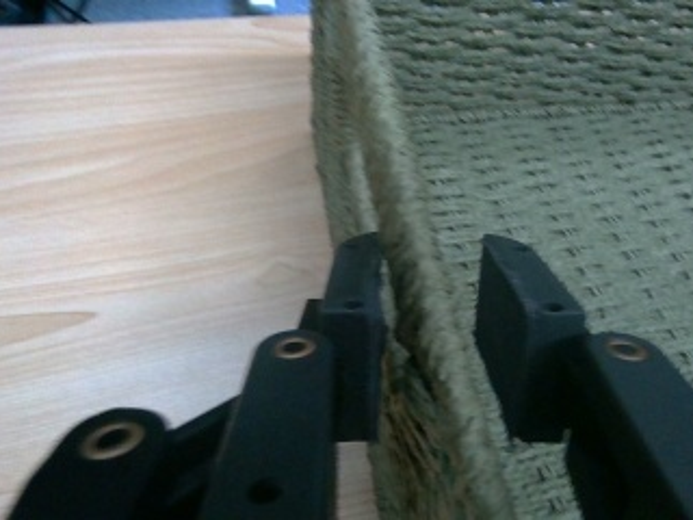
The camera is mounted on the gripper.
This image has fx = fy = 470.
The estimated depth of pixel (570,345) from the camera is 7.4 centimetres.
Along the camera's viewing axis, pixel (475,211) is 22.2 centimetres out.
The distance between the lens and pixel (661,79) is 25.3 centimetres.
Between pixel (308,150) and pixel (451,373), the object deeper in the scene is pixel (308,150).
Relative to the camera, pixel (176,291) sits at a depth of 19.9 centimetres.
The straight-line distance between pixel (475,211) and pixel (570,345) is 15.5 centimetres.
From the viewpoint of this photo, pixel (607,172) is 23.8 centimetres away.
